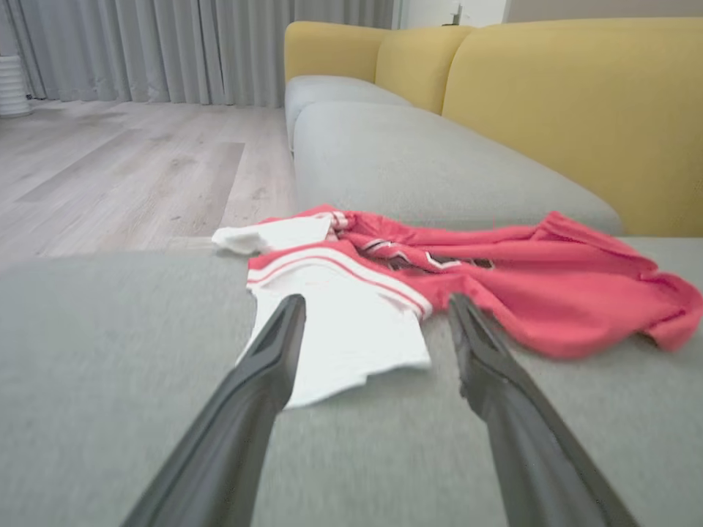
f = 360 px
I'm wondering how far the surface at <683, 77> is from the surface at <332, 344>. Report lengths in mm. No need to be exact.
Answer: 776mm.
which one is more distant the surface at <398, 417> or the surface at <332, 344>
Answer: The surface at <332, 344>.
Guess how far the surface at <15, 66> is from the lens. Report lengths in mm. No need to be exact.
Answer: 2290mm.
What depth would a depth sensor at the camera report for the surface at <94, 117> in mm? No need to be exact.
Answer: 2496mm.
how far is it the surface at <196, 311> to the surface at <15, 66>
Report lengths in mm. No need to be exact.
Answer: 3107mm.
Depth reading at the surface at <196, 311> in mm? No need to be exact.
Answer: 263mm.
Depth check: which is nearer the camera, the surface at <683, 77> or the surface at <43, 89>?
Answer: The surface at <683, 77>.
